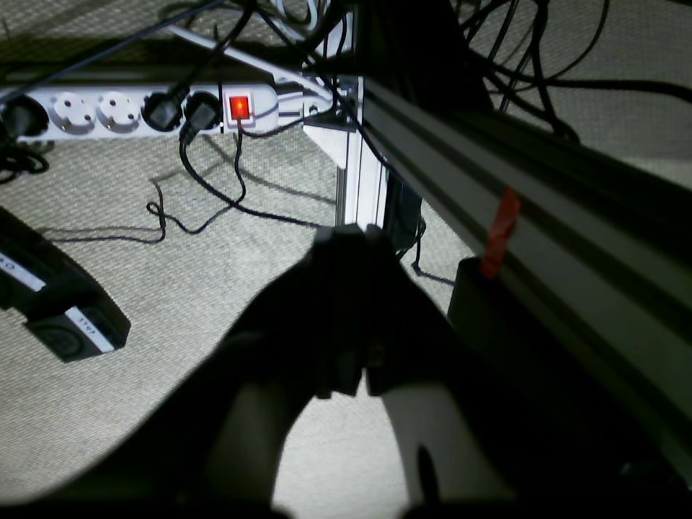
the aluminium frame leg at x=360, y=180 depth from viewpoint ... 55cm
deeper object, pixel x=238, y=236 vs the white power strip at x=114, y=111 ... pixel x=238, y=236
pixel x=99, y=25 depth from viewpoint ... 46cm
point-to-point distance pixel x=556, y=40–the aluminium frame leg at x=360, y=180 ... 39cm
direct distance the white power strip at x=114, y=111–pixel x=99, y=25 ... 13cm
